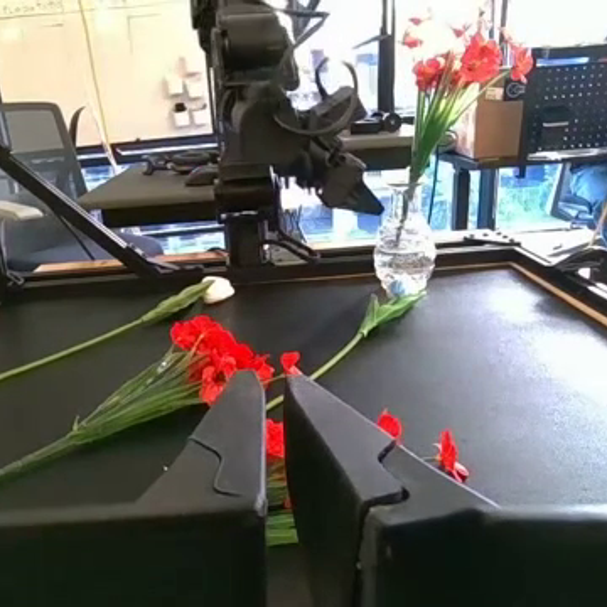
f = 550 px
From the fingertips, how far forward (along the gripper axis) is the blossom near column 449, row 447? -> about 19.6 centimeters
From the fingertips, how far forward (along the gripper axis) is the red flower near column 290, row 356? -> about 36.6 centimeters
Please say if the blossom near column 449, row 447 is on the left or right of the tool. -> right
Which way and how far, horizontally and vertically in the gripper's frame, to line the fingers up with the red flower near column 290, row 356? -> right 3.4 centimeters, down 16.9 centimeters
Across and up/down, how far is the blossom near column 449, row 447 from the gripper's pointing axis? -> right 11.9 centimeters, down 15.0 centimeters
